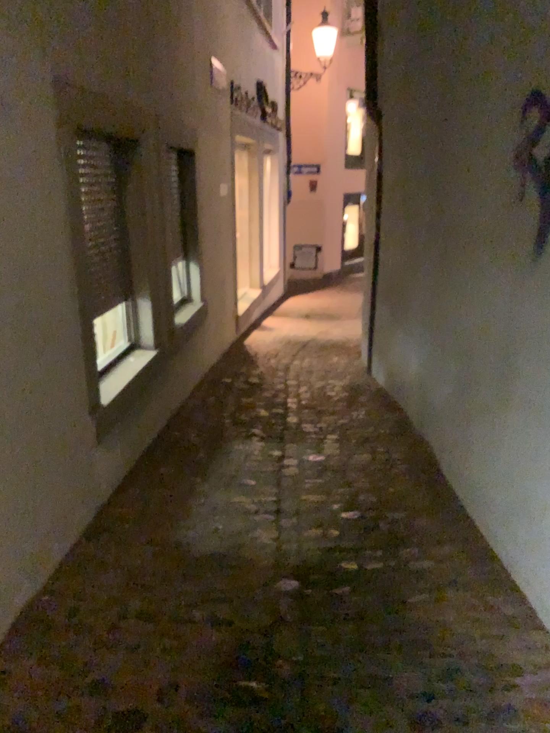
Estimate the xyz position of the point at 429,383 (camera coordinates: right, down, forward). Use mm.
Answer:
(898, 146, 3525)

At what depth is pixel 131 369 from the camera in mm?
3281

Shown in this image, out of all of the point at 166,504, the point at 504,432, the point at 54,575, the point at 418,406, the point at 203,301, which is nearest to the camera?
the point at 54,575

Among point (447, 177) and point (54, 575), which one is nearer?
point (54, 575)

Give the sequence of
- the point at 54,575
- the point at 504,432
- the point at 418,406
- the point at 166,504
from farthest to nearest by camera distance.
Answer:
the point at 418,406 → the point at 166,504 → the point at 504,432 → the point at 54,575

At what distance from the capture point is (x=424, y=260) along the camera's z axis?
3672 millimetres

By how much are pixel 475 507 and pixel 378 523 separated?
0.43 metres

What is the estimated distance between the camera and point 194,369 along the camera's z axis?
475 cm

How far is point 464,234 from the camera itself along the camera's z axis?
2.92 meters

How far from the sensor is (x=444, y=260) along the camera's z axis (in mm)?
3260

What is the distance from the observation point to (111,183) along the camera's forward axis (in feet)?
10.0

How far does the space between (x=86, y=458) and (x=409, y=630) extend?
141cm

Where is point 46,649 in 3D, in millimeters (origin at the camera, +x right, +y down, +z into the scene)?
(-687, 878, 1842)

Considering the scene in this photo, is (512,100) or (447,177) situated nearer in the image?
(512,100)

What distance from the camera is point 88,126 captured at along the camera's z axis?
2561 mm

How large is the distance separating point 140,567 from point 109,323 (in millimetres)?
1309

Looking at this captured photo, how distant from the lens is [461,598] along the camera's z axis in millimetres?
2094

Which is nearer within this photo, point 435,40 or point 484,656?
point 484,656

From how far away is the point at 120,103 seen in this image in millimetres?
2898

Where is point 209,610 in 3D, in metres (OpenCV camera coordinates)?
(-0.22, 0.85, 2.07)

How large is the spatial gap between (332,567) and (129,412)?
1.35 metres

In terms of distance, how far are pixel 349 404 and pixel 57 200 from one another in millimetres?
2636

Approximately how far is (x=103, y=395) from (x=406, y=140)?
2546 millimetres
